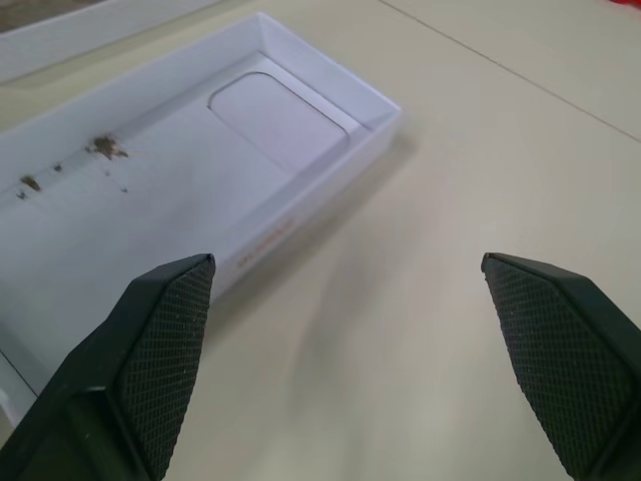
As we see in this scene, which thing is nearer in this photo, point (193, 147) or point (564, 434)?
point (564, 434)

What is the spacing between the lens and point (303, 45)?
0.760 ft

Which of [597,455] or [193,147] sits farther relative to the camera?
[193,147]

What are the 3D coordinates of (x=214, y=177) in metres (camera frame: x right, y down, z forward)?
(-0.050, -0.031, 0.196)

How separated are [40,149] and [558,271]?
22.0 centimetres

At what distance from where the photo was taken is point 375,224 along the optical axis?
19.4 cm

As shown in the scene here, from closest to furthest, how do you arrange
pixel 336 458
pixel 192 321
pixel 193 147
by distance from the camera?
pixel 192 321 < pixel 336 458 < pixel 193 147

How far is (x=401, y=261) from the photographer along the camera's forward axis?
0.608 ft

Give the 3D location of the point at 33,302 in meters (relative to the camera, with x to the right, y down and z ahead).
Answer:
(-0.111, 0.024, 0.154)

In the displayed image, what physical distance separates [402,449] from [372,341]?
41 millimetres

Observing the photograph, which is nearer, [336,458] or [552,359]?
[552,359]

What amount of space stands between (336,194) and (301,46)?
0.100 metres

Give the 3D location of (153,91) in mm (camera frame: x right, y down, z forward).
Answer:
(-91, -83, 220)

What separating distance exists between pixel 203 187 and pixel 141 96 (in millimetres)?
73

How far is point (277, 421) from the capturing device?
141 millimetres

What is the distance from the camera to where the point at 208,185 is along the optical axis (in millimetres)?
193

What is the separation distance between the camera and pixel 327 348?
0.159 m

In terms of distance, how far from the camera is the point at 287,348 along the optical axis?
156 millimetres

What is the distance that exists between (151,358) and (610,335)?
73 millimetres

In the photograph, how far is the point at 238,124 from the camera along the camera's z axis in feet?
0.717

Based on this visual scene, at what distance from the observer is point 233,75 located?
0.785ft

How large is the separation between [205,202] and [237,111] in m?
0.067

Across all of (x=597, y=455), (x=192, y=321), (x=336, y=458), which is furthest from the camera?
(x=336, y=458)
